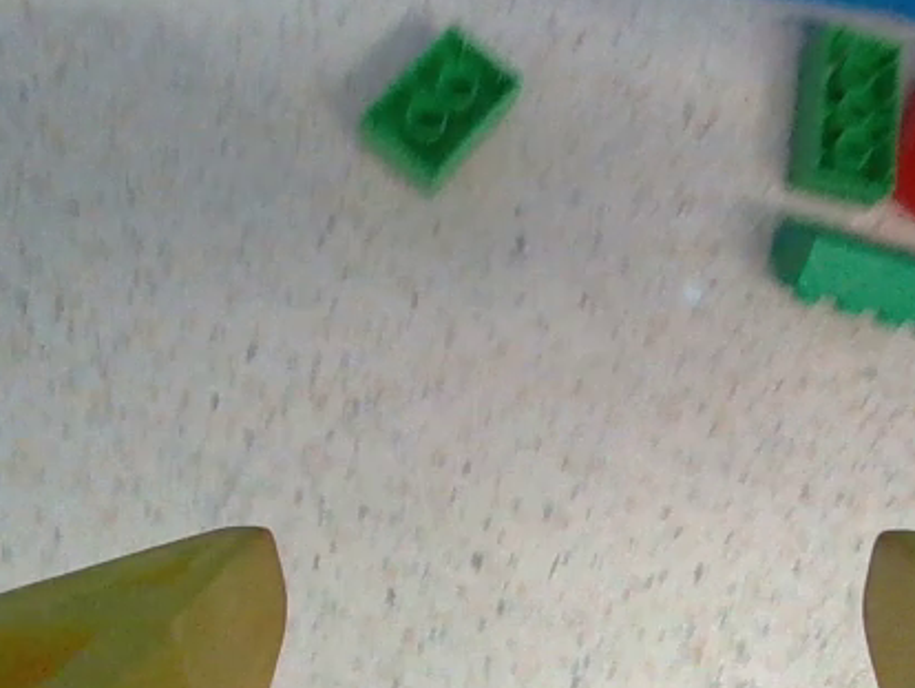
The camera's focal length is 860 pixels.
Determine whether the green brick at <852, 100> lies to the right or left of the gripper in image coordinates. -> right
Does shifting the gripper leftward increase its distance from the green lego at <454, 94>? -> no
